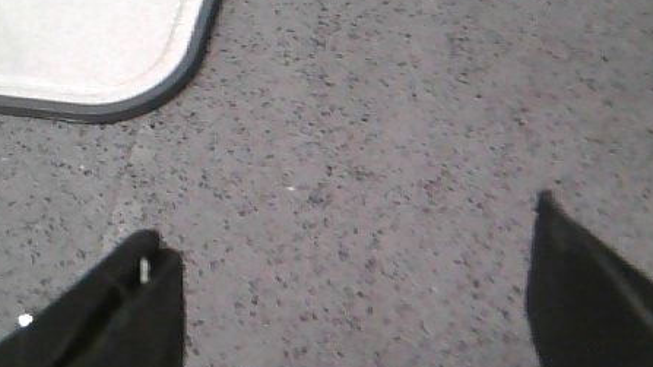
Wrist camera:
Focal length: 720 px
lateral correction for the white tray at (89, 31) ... Left by 12.6 cm
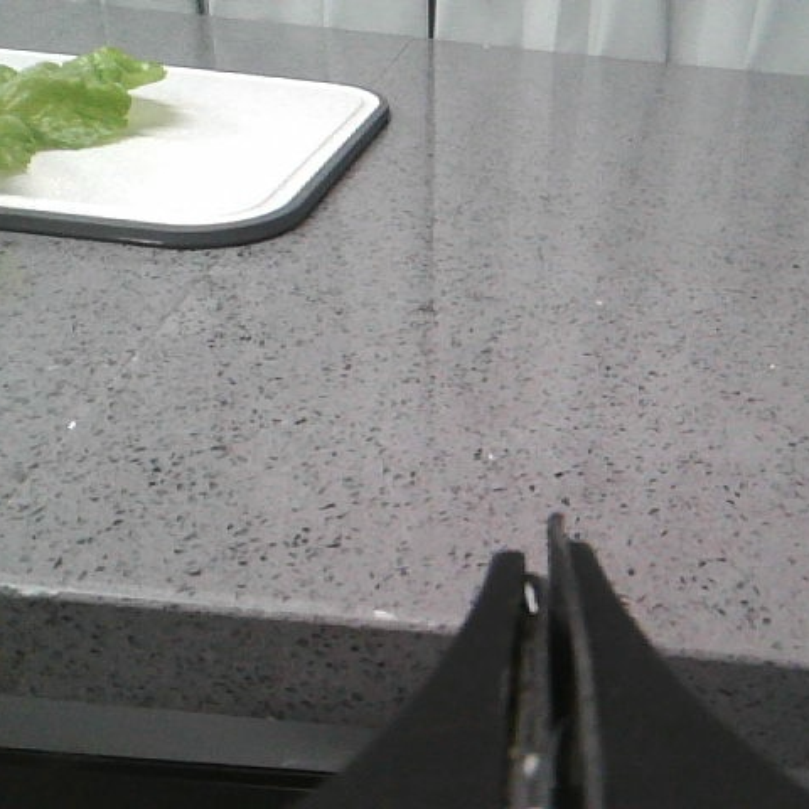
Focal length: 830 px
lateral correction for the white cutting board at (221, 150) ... Left by 15.6 cm
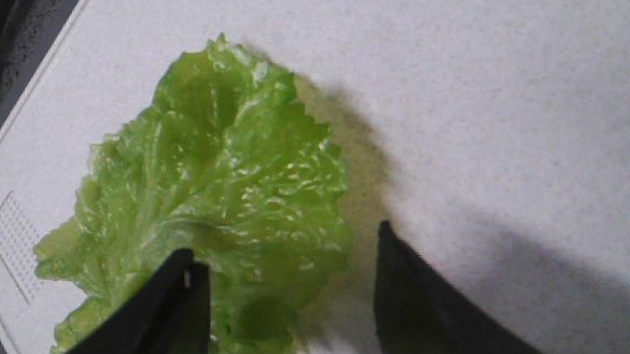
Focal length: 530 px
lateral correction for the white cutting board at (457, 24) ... Right by 4.9 cm
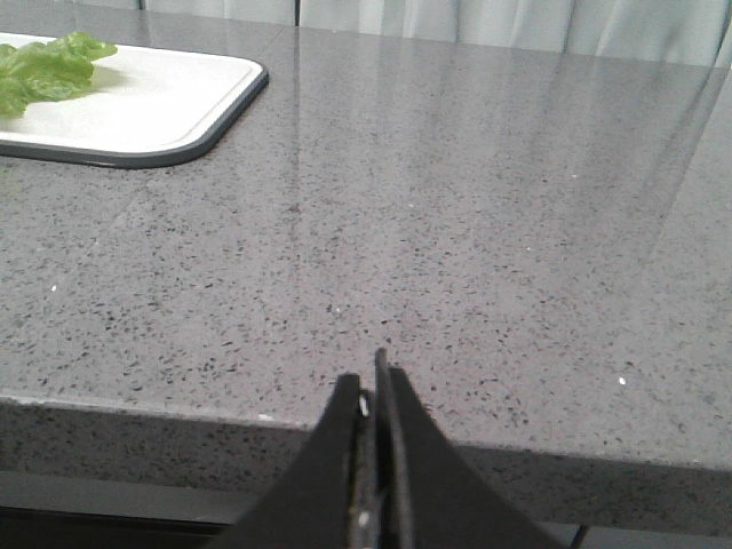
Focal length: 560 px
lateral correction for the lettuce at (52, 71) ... Left by 22.4 cm
